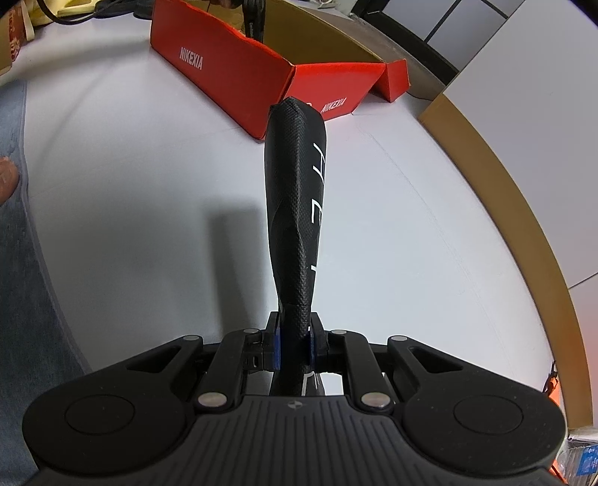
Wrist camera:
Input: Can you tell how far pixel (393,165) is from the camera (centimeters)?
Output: 37.9 cm.
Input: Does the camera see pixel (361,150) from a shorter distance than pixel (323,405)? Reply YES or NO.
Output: NO.
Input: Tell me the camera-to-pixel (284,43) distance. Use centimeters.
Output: 39.0 cm.
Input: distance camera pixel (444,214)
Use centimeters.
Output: 38.2 cm.
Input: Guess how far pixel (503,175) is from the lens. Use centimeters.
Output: 41.2 cm.
